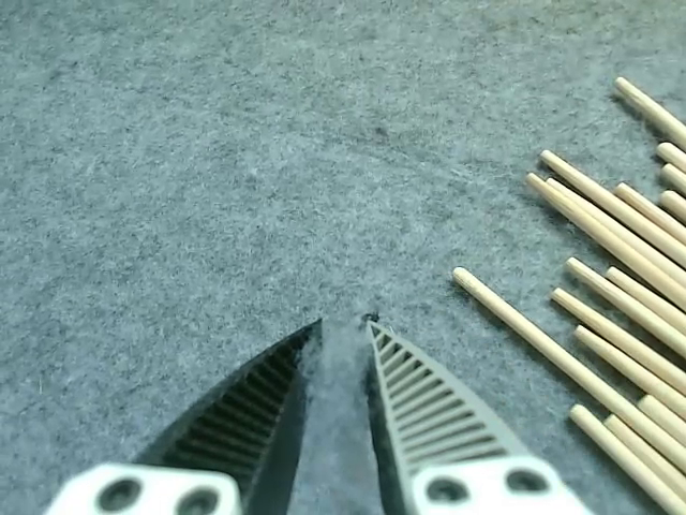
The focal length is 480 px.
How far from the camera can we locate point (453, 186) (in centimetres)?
20.0

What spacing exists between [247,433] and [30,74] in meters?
0.299

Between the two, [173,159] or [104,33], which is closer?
[173,159]

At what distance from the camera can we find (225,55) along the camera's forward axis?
265mm

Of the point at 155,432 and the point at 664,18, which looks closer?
the point at 155,432

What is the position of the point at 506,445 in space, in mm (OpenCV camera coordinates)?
(30, 34, 88)

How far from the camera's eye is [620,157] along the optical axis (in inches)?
7.49

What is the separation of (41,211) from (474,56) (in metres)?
0.223

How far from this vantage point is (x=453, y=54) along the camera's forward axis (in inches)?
9.14

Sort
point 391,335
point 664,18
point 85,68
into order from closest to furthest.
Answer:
point 391,335
point 664,18
point 85,68

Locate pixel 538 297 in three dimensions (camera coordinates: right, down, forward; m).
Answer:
(0.070, 0.015, 0.172)

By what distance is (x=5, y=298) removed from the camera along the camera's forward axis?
220mm

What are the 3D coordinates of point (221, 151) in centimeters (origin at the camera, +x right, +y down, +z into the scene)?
(-5.8, -5.1, 23.4)

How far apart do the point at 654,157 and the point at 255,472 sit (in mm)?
186

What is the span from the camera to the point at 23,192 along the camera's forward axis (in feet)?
0.815

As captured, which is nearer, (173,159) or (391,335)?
(391,335)

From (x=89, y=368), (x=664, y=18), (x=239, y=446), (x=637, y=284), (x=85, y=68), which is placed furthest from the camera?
(x=85, y=68)

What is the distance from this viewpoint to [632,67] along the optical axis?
0.683 ft

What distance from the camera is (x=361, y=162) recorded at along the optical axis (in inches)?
8.45

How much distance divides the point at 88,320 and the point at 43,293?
0.030 meters

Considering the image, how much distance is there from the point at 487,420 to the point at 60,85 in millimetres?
298

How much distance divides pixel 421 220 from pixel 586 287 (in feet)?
0.211

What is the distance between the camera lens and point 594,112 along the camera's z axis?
20.2 centimetres
